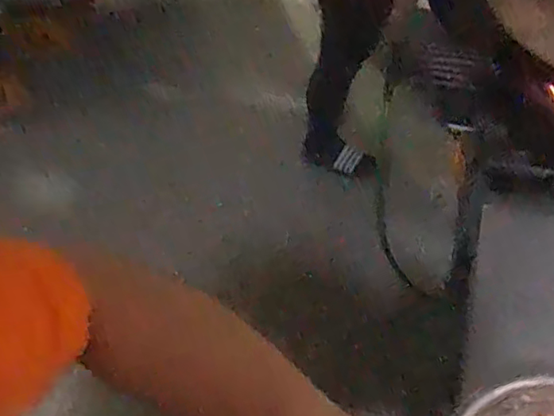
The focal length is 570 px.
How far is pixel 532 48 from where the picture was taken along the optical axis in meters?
1.158

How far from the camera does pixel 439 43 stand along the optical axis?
120.2 cm

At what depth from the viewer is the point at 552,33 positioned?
1.127 m

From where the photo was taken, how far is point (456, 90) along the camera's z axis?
125.6 centimetres

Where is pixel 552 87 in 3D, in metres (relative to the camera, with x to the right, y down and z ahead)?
(0.591, -0.259, 1.172)

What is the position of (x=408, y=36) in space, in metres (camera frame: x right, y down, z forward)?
(0.284, -0.355, 1.213)

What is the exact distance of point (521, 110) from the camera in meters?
1.228

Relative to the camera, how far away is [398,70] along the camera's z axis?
1276 mm

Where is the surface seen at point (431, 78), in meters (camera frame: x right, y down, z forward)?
(0.348, -0.284, 1.258)

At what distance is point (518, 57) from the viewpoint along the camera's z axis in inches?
46.55

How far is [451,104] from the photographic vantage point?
128.2cm

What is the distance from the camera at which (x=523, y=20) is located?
113.7cm

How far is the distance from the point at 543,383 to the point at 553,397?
0.053 feet

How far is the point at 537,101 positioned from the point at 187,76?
94.9 cm
